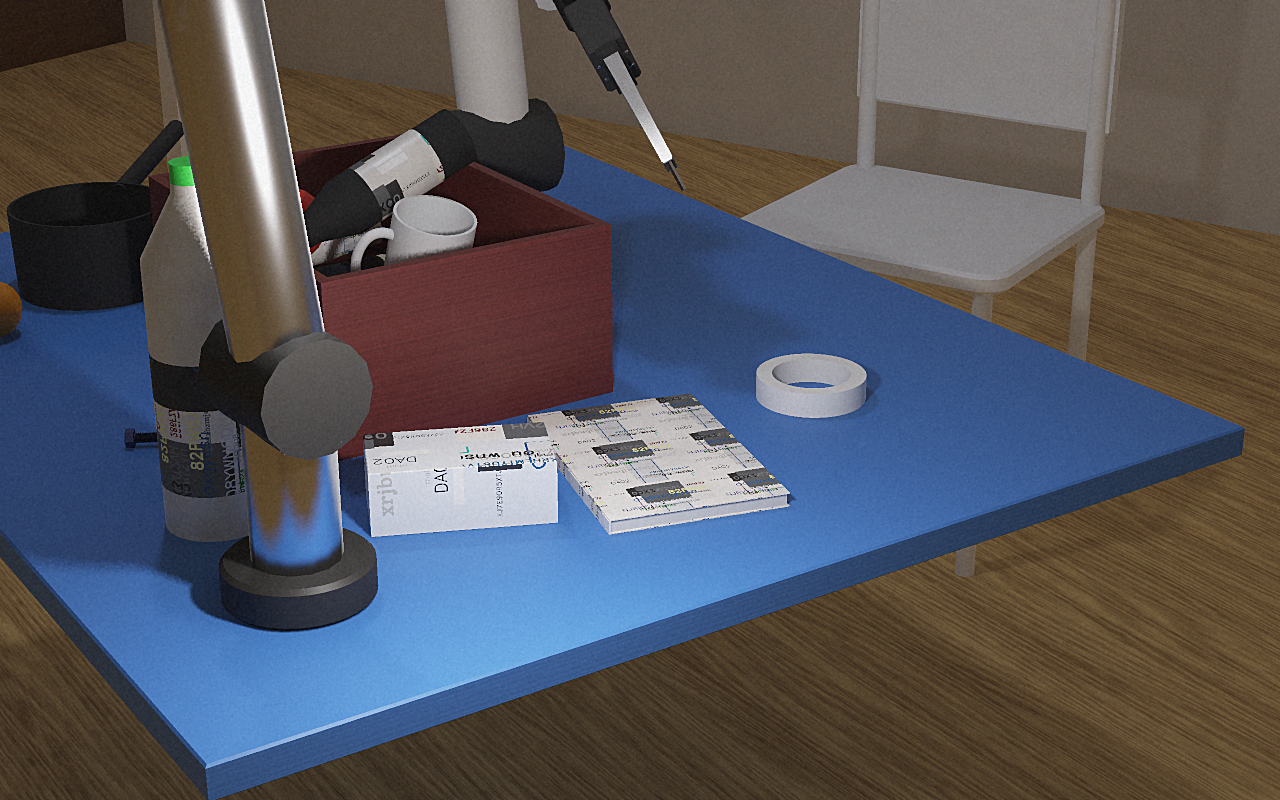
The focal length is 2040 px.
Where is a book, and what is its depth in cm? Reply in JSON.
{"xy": [657, 464], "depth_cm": 179.1}
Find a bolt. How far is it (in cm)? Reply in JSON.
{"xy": [138, 437], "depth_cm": 185.5}
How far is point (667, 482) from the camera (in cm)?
175.6
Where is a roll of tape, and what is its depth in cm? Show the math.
Position in the image: (811, 398)
Opposite edges: (756, 386), (865, 386)
Size in pixels = 865 - 756 = 109 px
Physical size ≈ 10.3 cm
Distance from the camera = focal length · physical size / size in pixels = 2040 · 10.3 / 109 = 192.8 cm
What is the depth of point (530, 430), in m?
1.747
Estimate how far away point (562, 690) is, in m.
2.653
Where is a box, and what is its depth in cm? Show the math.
Position in the image: (460, 479)
Opposite edges: (366, 485), (556, 472)
Size in pixels = √((556 - 366)² + (485 - 472)²) = 190 px
Physical size ≈ 15.6 cm
Distance from the camera = focal length · physical size / size in pixels = 2040 · 15.6 / 190 = 167.5 cm
